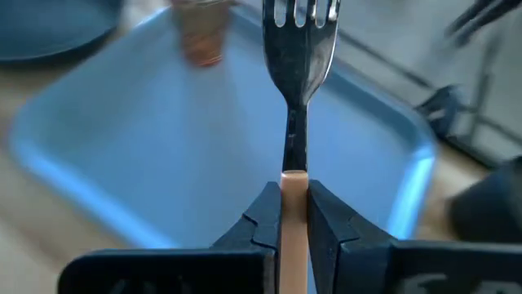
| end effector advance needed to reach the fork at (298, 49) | 0.9 centimeters. |
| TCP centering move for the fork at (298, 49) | 0.1 centimeters right and 5.5 centimeters up. |
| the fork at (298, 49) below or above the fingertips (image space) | Above. |
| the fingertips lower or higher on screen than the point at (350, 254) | Higher. |
